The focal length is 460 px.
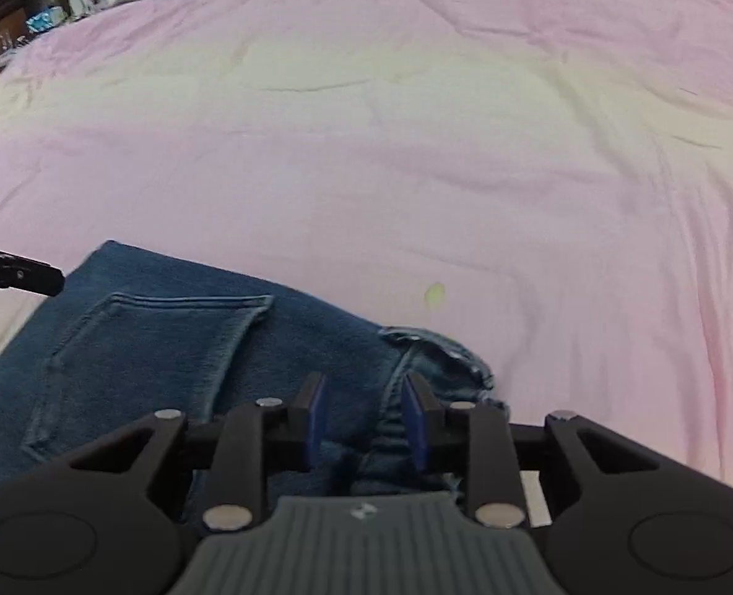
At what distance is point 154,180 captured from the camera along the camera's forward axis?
0.404 metres

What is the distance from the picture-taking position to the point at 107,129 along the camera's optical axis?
48.7 centimetres

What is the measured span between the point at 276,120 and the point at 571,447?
0.444 meters

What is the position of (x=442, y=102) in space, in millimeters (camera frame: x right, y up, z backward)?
(78, 199, -441)

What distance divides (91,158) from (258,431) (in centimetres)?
50.5

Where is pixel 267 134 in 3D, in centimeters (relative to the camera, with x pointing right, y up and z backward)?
(-9.9, 16.1, -43.3)

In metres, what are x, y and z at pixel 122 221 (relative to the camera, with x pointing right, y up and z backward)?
(-0.219, 0.066, -0.371)

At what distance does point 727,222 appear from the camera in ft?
1.027

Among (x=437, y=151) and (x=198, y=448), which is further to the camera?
(x=437, y=151)

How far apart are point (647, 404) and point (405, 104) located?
0.358 metres

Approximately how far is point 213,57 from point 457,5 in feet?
1.211

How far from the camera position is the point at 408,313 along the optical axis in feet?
0.960

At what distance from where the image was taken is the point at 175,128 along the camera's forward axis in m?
0.463

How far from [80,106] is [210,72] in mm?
213

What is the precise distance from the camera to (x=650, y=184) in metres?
0.348

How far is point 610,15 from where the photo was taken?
0.502 meters

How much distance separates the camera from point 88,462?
0.071 m

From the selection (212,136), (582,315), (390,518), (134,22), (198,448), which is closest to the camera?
(390,518)

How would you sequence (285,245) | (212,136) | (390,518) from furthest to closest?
1. (212,136)
2. (285,245)
3. (390,518)

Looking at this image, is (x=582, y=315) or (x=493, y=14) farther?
(x=493, y=14)

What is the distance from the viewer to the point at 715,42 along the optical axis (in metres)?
0.449

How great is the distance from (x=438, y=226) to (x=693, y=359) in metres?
0.207

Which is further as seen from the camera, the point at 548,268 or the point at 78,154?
the point at 78,154
